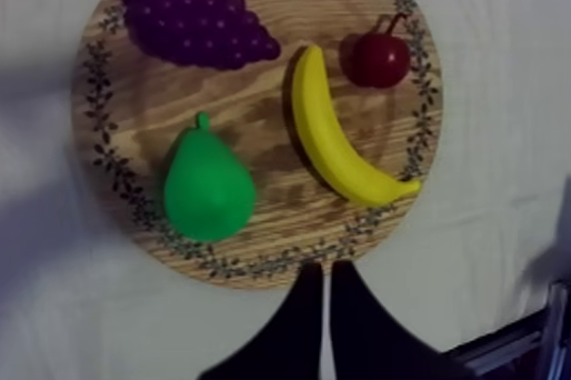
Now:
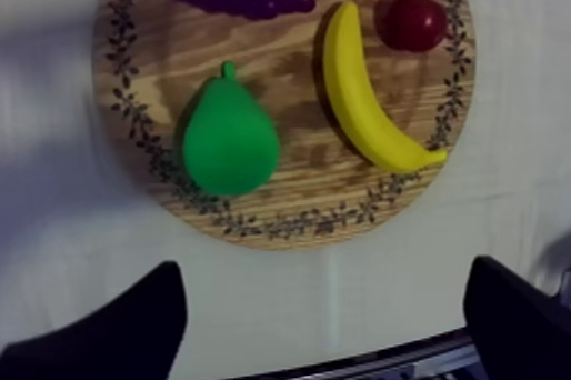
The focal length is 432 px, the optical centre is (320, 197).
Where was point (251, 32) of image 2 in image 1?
[222, 82]
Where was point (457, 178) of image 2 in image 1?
[432, 205]
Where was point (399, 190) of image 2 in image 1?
[376, 222]
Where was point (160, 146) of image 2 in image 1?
[143, 196]
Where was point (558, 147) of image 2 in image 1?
[532, 164]
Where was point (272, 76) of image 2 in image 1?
[245, 122]
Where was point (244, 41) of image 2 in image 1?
[216, 91]
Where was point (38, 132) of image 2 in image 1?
[26, 189]
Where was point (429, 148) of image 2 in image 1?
[402, 179]
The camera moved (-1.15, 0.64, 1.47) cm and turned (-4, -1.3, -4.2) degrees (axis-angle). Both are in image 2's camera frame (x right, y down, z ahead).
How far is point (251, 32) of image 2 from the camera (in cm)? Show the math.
Same point in image 1: (222, 82)
Lens distortion: too large to triangulate
Estimated depth ≈ 33.5 cm
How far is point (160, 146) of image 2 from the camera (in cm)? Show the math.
Same point in image 1: (143, 196)
Lens distortion: too large to triangulate
Estimated depth ≈ 32.7 cm
